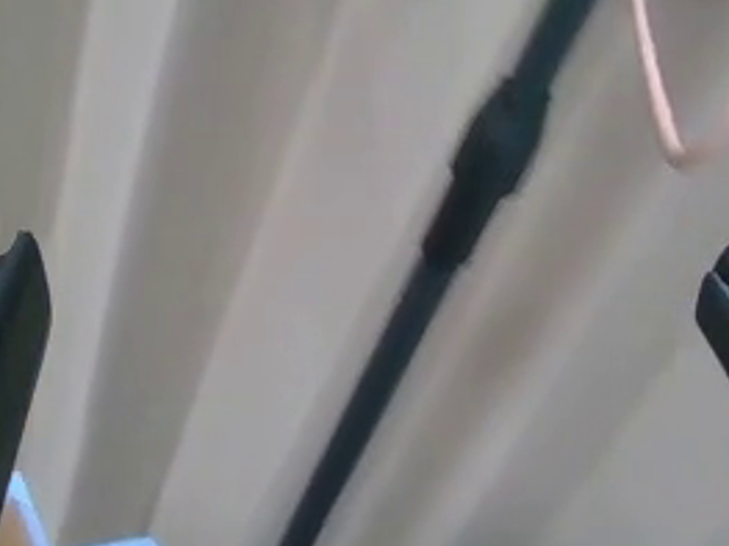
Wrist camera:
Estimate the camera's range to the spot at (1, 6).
The z-distance from the camera to the spot at (1, 6) is 63.7 centimeters.
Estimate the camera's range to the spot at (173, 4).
The z-distance from the camera to the spot at (173, 4) is 66.2 centimeters.
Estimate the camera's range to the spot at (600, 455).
The z-distance from the camera to the spot at (600, 455) is 83.8 centimeters.
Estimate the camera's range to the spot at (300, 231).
The z-distance from the camera to the spot at (300, 231) is 73.1 centimeters.
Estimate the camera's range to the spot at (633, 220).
The z-distance from the camera to the spot at (633, 220) is 69.1 centimeters.
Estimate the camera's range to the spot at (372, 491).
The z-distance from the camera to the spot at (372, 491) is 92.2 centimeters.
